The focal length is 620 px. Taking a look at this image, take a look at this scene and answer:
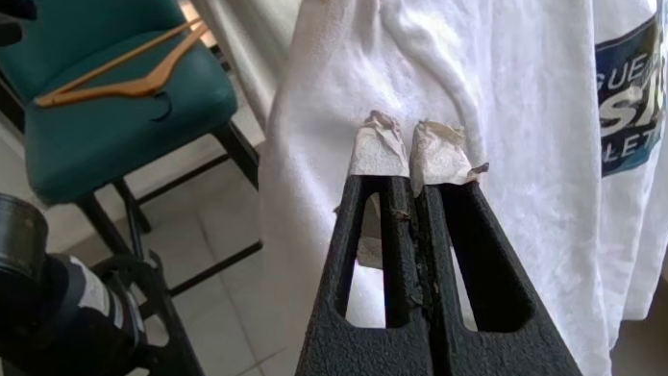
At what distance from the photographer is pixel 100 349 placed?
0.491 m

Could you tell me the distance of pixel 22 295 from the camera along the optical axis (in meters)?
0.423

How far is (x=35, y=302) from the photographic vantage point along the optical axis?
1.420 ft

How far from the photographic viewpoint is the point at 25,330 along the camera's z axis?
44.8 cm

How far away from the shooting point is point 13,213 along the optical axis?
1.417 feet

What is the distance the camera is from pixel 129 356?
0.515 metres

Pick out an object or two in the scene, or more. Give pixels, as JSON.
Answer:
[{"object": "green chair", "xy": [111, 6]}]
